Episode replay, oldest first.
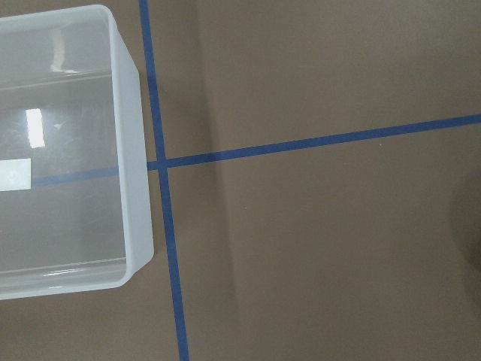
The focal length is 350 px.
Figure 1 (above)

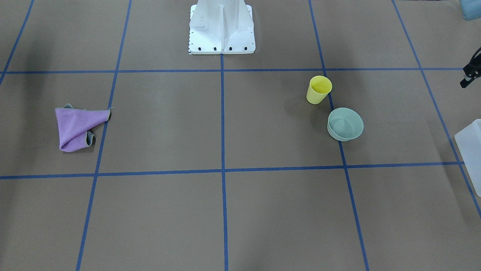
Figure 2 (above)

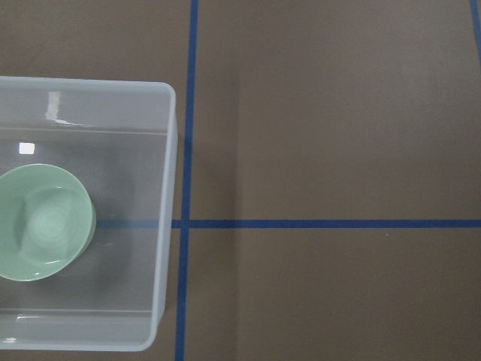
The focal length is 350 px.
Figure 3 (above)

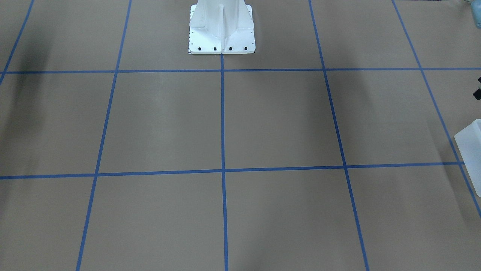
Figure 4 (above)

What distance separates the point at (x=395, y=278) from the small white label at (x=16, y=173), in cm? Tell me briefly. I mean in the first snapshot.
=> Close to 42.7cm.
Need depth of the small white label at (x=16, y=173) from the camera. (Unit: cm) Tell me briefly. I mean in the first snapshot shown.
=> Maybe 38.5cm.
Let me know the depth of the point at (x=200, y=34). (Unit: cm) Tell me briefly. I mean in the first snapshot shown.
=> Somewhere near 40.3cm.
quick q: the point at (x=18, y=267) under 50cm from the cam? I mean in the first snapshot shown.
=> Yes
